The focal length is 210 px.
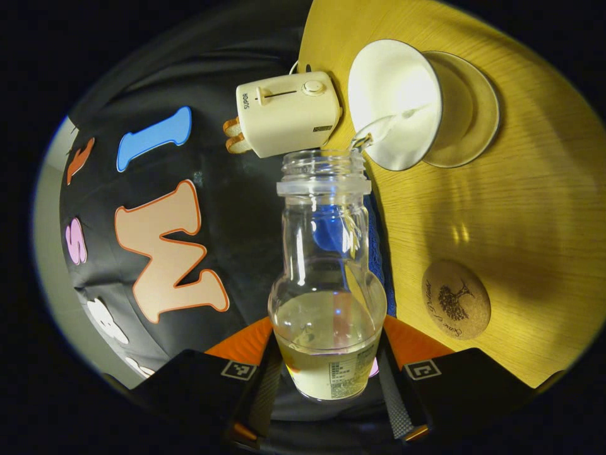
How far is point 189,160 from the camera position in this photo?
1.544 ft

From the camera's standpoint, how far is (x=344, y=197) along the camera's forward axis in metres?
0.081

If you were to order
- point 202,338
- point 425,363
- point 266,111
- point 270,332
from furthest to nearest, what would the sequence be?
point 202,338, point 266,111, point 270,332, point 425,363

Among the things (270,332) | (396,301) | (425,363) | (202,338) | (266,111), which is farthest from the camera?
(202,338)

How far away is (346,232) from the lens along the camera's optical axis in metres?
0.085

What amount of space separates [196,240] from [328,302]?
48.1cm

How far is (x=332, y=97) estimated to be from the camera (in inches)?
10.81

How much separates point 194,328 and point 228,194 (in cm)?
44.8

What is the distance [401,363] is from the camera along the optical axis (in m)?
0.065

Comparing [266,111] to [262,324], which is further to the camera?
[266,111]

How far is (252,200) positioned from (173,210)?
220mm

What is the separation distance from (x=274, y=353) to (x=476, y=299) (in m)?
0.182

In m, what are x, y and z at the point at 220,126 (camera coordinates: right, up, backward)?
(-0.248, 0.324, -0.484)

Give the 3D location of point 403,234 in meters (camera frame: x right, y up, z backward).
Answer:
(0.134, -0.011, -0.246)

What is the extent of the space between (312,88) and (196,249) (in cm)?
47.6

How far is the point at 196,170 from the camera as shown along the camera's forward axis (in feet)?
1.560

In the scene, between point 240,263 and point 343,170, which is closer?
point 343,170

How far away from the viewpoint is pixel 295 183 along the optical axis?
8.3 cm

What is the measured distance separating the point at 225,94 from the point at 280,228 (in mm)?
508

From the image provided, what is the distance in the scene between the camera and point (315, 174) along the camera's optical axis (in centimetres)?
8.1

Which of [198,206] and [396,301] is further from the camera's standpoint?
[198,206]

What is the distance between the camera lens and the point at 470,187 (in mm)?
116

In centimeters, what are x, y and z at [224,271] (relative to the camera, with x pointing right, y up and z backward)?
(-20.7, -12.6, -48.9)
